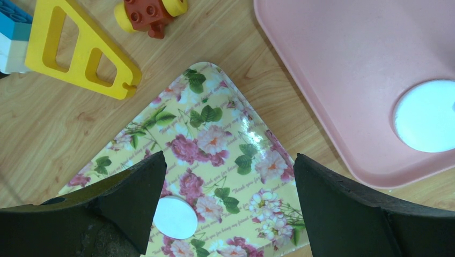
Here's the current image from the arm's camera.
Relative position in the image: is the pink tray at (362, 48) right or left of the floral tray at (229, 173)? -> right
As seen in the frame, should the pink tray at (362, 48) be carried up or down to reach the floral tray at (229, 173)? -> down
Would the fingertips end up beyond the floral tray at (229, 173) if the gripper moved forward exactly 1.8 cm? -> no
